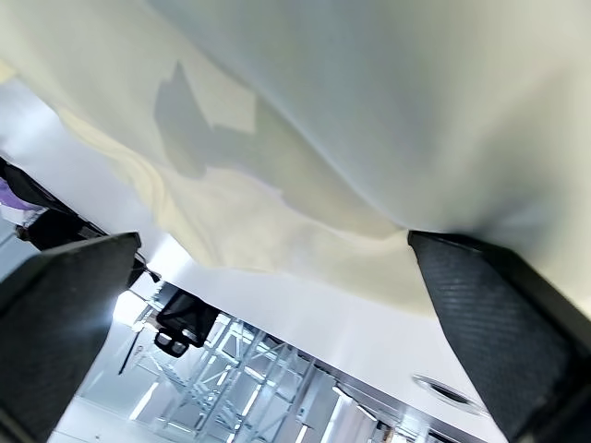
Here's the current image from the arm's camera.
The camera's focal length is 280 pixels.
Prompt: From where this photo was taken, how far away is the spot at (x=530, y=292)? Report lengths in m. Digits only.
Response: 0.05

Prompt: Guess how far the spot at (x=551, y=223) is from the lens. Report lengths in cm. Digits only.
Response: 7

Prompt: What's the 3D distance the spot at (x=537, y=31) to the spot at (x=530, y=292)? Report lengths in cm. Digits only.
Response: 5

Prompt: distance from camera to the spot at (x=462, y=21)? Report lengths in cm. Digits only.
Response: 5

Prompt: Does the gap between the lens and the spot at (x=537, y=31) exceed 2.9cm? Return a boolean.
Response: true

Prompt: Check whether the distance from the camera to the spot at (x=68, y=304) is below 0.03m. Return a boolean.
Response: false

